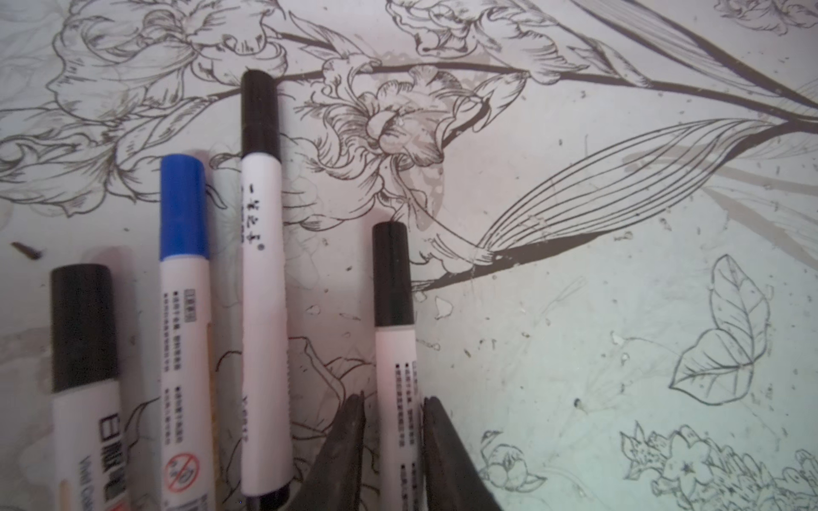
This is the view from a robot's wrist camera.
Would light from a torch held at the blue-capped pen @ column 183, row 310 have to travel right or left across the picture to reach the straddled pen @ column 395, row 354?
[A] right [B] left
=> [A] right
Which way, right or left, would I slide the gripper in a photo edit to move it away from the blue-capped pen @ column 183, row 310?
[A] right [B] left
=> [A] right
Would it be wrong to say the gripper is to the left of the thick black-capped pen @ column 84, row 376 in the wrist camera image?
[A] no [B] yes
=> [B] yes
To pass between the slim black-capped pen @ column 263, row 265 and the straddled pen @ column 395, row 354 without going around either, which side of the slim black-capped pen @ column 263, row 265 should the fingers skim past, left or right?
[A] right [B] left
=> [A] right
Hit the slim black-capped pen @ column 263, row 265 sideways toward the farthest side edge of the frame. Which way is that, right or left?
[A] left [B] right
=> [B] right
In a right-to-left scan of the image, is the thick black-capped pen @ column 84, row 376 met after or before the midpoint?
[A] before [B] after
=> [B] after
